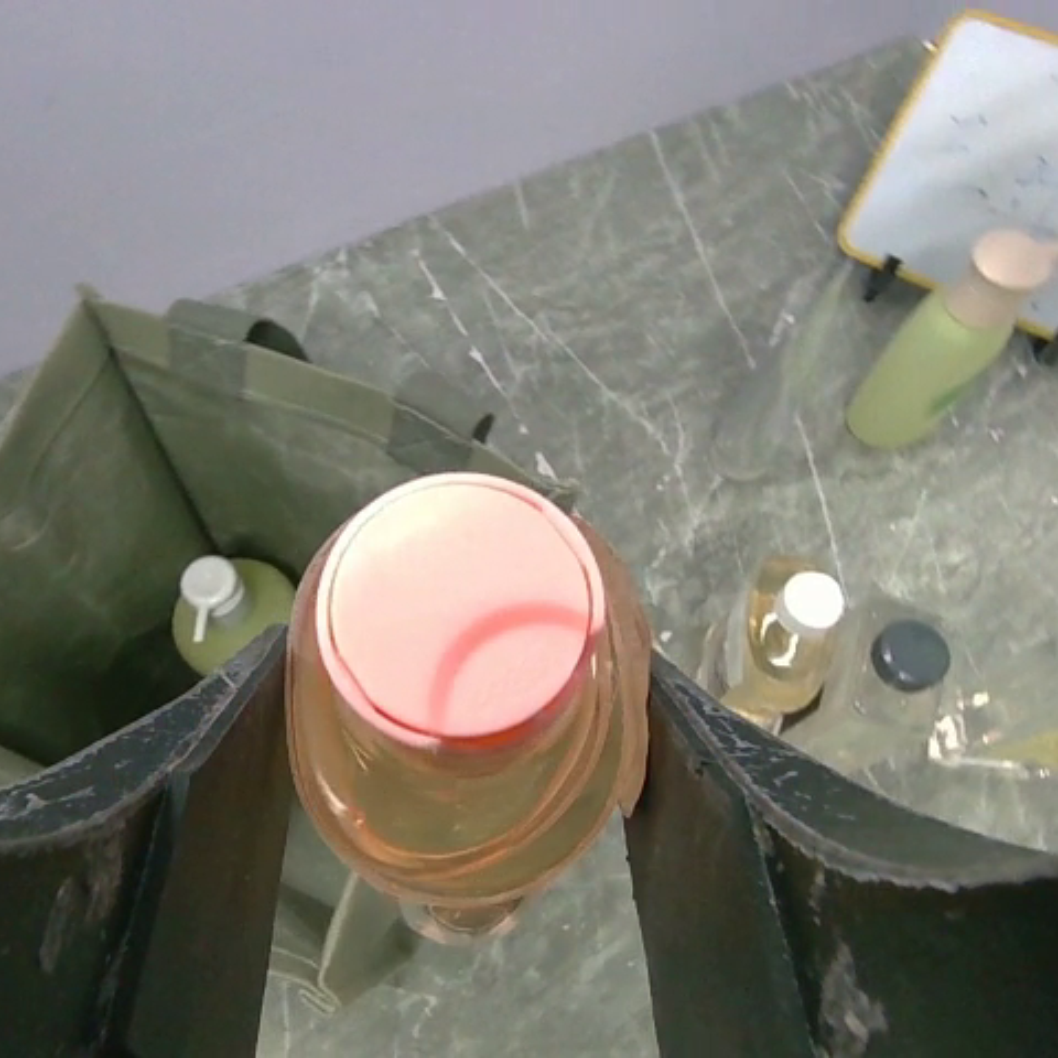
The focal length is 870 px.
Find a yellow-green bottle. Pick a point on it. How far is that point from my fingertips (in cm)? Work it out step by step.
Where the fingertips would meet: pixel (476, 643), depth ≈ 14.9 cm
Yellow-green bottle: pixel (959, 329), depth ≈ 57.1 cm
Ahead = object depth − fingertip depth = 57.1 − 14.9 = 42.2 cm
Right of the fingertips ≈ 32.6 cm
Down from the fingertips ≈ -15.6 cm
Total distance = √(ahead² + right² + down²) = √(42.2² + 32.6² + (-15.6)²) = 55.6 cm
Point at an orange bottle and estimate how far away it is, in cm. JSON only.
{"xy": [468, 660], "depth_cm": 11.5}
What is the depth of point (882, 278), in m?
0.727
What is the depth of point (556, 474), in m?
0.682
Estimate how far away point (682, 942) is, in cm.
10.1
